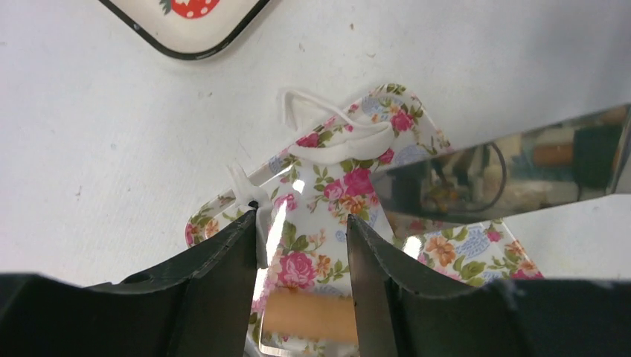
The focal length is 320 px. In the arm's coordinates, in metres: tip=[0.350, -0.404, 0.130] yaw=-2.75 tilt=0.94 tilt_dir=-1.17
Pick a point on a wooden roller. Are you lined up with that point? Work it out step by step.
Wooden roller: pixel (305, 315)
Where the gripper would land if lowered straight down: (309, 211)
Offset right in the image ≈ -0.001 m
Offset up in the image ≈ -0.074 m
Image right, in the arm's axes = (cos(yaw), sin(yaw)) = (cos(-2.75), sin(-2.75)) = (-0.924, -0.382)
Image up, in the arm's axes = (-sin(yaw), cos(yaw)) = (0.382, -0.924)
Move = offset right × image right + offset up × image up = -0.001 × (-0.924, -0.382) + (-0.074) × (0.382, -0.924) = (-0.027, 0.069) m
Target = tip + move = (0.350, -0.404) + (-0.027, 0.069) = (0.323, -0.335) m
Distance to move = √((-0.027)² + 0.069²) = 0.074 m
Lined up (within 0.02 m)? 0.074 ≥ 0.02, so no
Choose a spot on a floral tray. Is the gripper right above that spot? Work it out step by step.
Floral tray: pixel (474, 252)
Where the gripper would land if lowered straight down: (309, 211)
Offset right in the image ≈ 0.133 m
Offset up in the image ≈ -0.031 m
Image right, in the arm's axes = (cos(yaw), sin(yaw)) = (cos(-2.75), sin(-2.75)) = (-0.924, -0.382)
Image up, in the arm's axes = (-sin(yaw), cos(yaw)) = (0.382, -0.924)
Move = offset right × image right + offset up × image up = 0.133 × (-0.924, -0.382) + (-0.031) × (0.382, -0.924) = (-0.135, -0.022) m
Target = tip + move = (0.350, -0.404) + (-0.135, -0.022) = (0.215, -0.426) m
Distance to move = √((-0.135)² + (-0.022)²) = 0.137 m
Lined up (within 0.02 m)? 0.137 ≥ 0.02, so no
